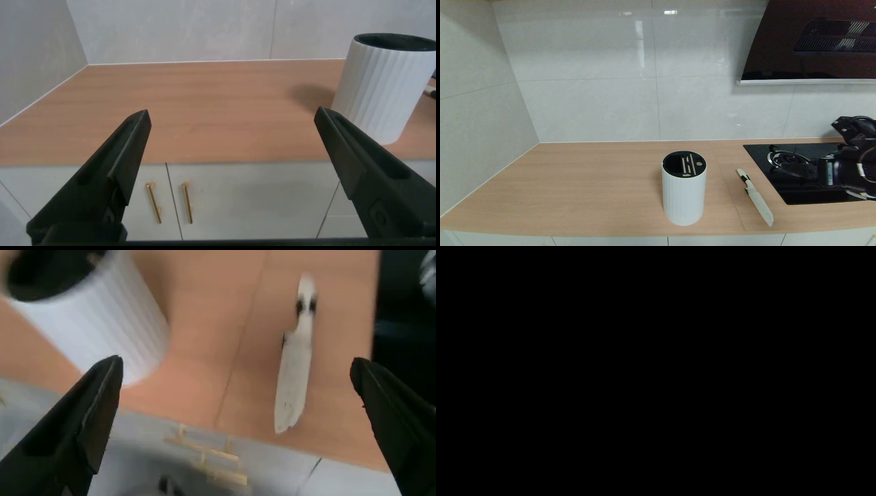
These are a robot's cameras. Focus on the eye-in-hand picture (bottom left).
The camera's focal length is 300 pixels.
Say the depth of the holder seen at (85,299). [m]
Roughly 0.330 meters from the viewpoint.
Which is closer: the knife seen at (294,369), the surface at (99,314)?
The closer one is the surface at (99,314).
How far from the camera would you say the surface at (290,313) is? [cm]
Its depth is about 52.6 centimeters.
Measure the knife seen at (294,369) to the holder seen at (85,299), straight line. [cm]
30.2 centimeters or so.
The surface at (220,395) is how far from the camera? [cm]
47.2 centimeters or so.
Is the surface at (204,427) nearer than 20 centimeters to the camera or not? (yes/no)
no
